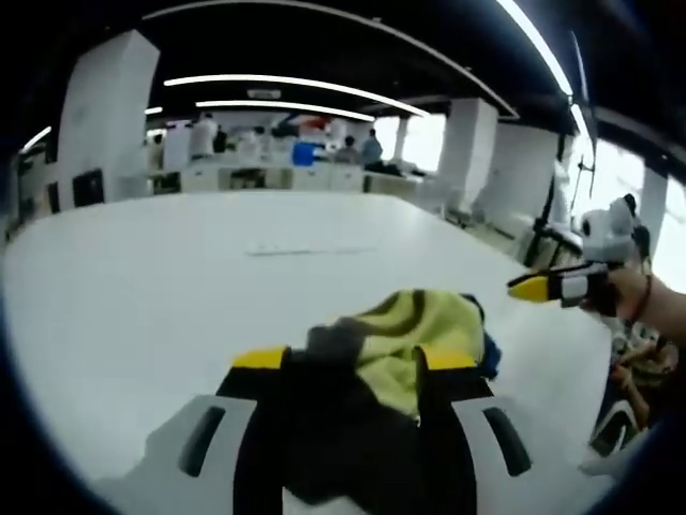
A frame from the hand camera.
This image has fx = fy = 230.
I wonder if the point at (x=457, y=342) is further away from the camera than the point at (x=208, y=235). Nope
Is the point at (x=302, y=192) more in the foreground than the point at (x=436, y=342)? Nope
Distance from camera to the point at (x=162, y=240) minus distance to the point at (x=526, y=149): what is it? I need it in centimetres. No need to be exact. -260
